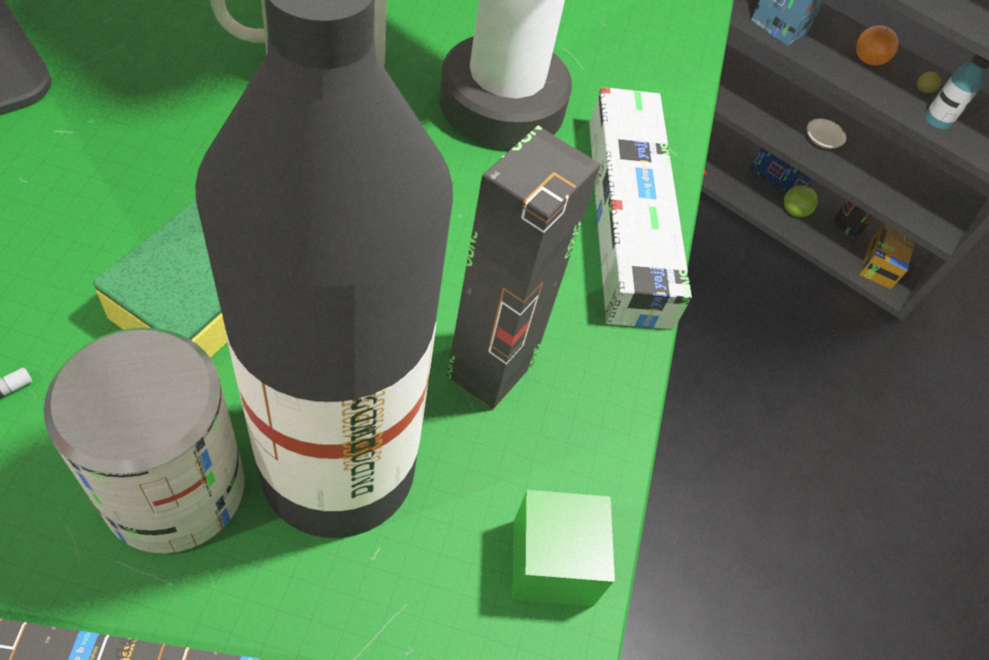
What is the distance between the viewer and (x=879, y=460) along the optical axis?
1.53m

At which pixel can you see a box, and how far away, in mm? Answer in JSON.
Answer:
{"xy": [637, 212], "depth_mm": 576}

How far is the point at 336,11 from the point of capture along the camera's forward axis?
22.6cm

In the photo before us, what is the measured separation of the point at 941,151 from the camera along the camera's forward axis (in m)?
1.45

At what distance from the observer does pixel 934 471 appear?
1.53 meters

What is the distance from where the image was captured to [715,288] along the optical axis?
1.70 meters

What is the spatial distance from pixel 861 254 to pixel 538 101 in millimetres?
1372

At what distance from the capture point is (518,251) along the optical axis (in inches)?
15.79

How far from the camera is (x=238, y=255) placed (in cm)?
27.2

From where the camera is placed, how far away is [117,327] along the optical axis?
51.7 cm

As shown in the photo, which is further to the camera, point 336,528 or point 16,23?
point 16,23

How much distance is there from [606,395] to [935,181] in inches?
56.05

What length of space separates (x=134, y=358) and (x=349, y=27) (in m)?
0.22

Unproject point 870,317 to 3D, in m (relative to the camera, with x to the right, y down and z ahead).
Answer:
(0.758, -0.026, 1.714)

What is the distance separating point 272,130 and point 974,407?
1702 millimetres

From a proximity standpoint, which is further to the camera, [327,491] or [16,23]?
[16,23]

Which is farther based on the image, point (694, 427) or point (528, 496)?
point (694, 427)

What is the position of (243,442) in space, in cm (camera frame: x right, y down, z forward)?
(-14.4, 6.4, 48.7)
